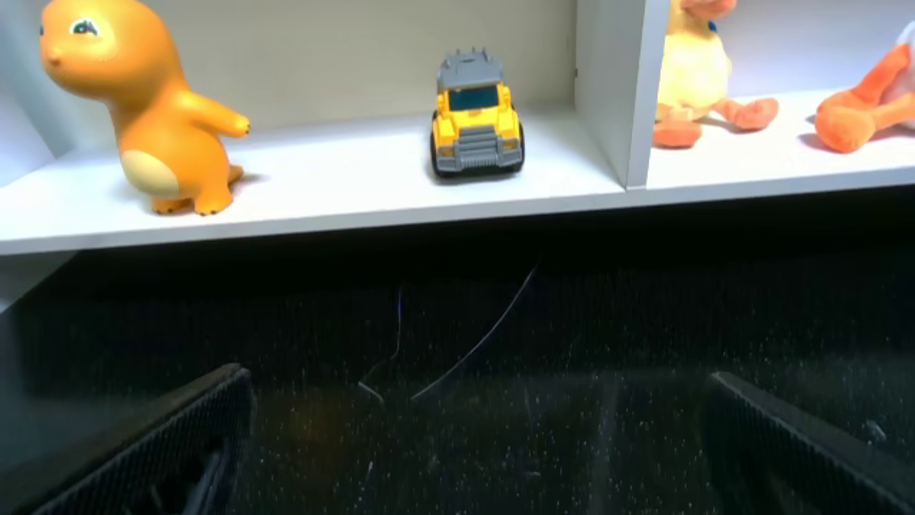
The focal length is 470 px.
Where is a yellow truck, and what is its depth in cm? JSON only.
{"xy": [475, 115], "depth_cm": 30.1}
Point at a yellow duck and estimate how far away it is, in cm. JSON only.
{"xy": [694, 72], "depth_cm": 33.5}
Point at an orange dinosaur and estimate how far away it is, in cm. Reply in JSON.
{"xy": [145, 115], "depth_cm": 29.0}
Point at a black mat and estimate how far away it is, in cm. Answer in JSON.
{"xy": [572, 329], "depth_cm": 33.0}
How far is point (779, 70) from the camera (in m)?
0.406
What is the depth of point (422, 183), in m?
0.329
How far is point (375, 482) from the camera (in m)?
0.247
